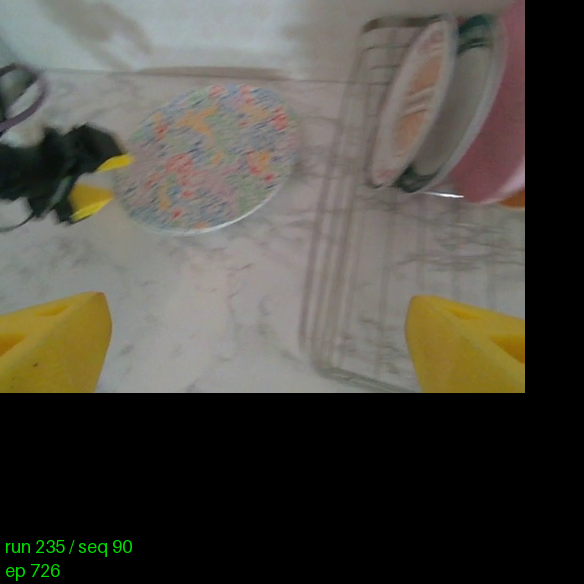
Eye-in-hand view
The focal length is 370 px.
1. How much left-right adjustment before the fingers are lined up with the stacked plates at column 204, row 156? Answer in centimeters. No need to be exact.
Left: 7 centimeters.
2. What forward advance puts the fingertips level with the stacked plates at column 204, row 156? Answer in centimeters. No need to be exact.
40 centimeters.
